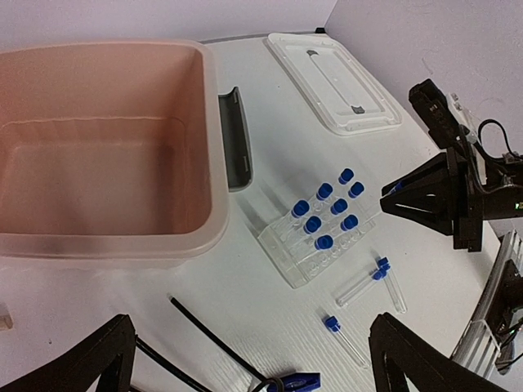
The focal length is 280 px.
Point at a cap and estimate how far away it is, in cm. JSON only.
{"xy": [313, 224], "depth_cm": 25.2}
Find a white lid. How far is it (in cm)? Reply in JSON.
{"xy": [344, 94], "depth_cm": 51.7}
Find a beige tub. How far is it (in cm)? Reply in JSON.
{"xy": [113, 167], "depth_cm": 31.4}
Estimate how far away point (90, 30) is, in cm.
34.9
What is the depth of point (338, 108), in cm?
48.9
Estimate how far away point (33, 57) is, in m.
0.20
